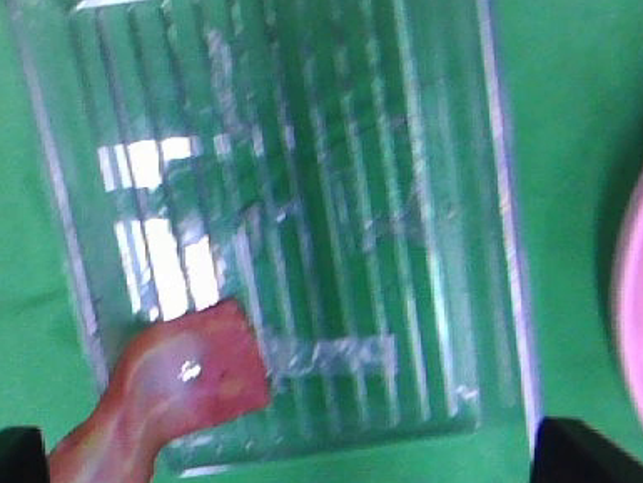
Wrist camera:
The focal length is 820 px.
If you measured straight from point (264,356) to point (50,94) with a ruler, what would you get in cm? 11.5 cm
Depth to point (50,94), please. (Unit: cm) 27.2 cm
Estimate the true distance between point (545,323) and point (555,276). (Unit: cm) 1.7 cm
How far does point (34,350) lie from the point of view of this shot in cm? 28.9 cm
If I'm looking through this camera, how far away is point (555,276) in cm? 29.7 cm
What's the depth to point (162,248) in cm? 28.4 cm
